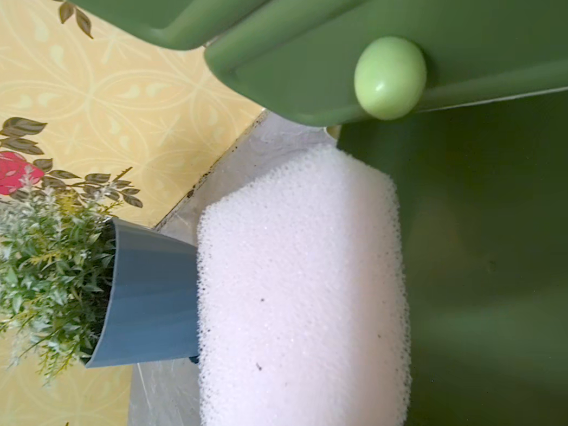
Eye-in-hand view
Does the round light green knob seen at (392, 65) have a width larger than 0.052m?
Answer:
No
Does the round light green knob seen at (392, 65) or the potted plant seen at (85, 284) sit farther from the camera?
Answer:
The potted plant
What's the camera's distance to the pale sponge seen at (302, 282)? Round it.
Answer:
~0.10m
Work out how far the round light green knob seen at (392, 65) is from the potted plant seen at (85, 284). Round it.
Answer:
~0.32m
